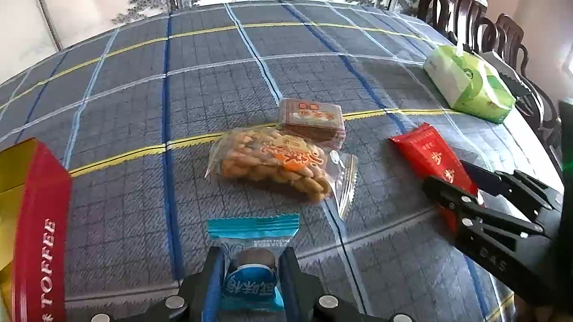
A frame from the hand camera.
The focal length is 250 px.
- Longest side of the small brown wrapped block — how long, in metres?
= 0.050
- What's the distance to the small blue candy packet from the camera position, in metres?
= 0.104
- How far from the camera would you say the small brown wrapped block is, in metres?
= 0.175
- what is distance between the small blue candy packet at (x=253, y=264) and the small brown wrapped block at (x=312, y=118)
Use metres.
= 0.119
